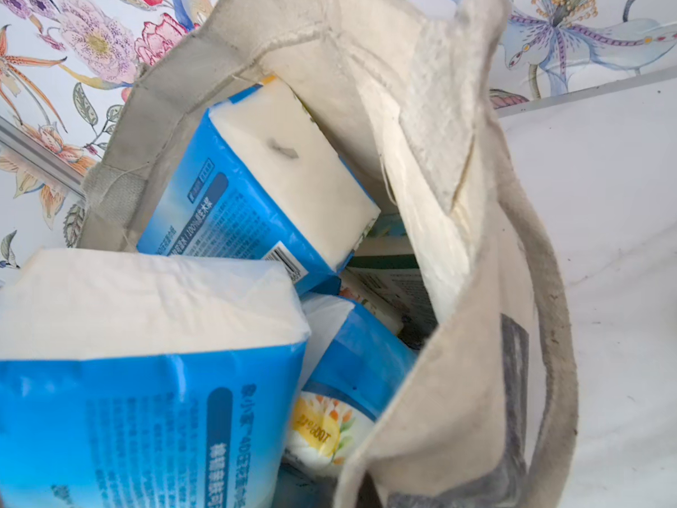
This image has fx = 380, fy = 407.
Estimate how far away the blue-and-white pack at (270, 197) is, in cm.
18.1
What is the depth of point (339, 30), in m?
0.146
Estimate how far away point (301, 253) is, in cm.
17.3
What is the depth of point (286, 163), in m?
0.175
